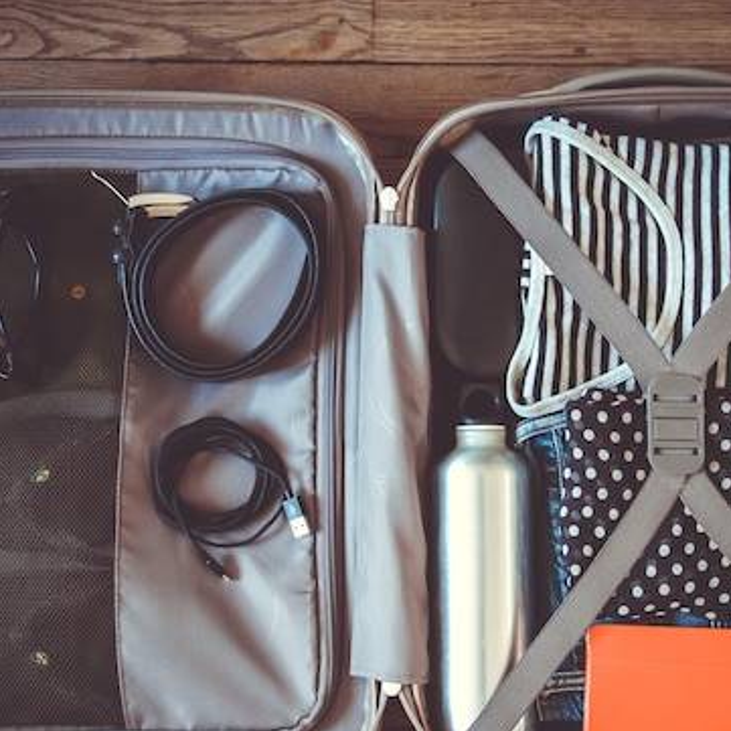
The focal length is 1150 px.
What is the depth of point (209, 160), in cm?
79.4
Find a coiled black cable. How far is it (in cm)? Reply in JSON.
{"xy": [181, 225], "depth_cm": 76.5}
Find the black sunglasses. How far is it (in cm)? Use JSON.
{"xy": [7, 286], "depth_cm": 77.5}
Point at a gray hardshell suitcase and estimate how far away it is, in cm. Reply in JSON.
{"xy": [351, 412], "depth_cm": 80.5}
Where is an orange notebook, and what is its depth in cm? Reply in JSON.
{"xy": [691, 697], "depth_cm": 78.2}
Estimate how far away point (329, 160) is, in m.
0.81
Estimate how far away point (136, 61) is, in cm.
90.7
